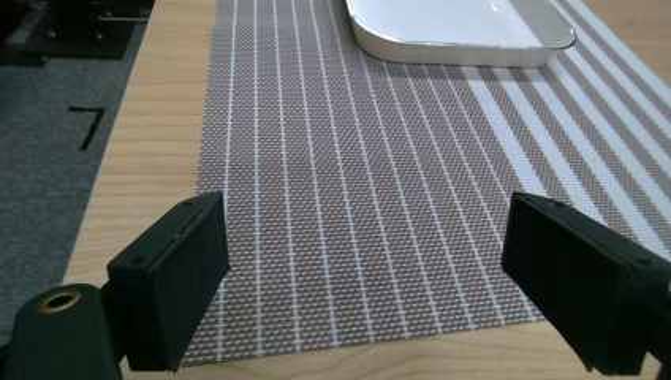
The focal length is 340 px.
viewer distance to pixel x=453, y=258:
0.141 meters
pixel x=106, y=249 range from camera:
0.127 meters
the striped mat at pixel x=356, y=182 camera depth:
0.157 meters
